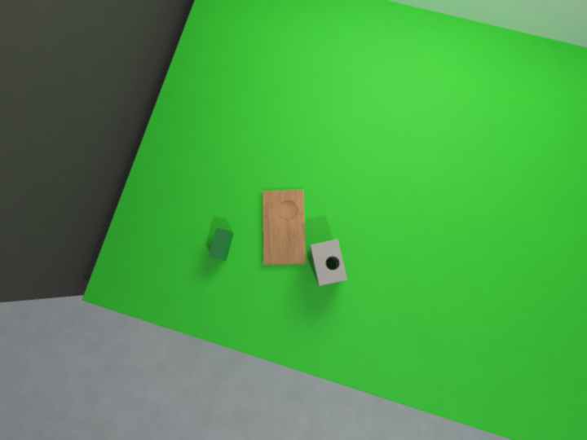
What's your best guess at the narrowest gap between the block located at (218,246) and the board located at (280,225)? 6.2 centimeters.
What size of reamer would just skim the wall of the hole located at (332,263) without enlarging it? 2.6 centimeters.
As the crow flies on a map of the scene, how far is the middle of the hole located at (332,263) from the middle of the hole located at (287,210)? 13.9 centimeters.
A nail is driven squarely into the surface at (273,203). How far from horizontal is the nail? 89 degrees.
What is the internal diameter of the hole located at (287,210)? 4.1 centimeters.
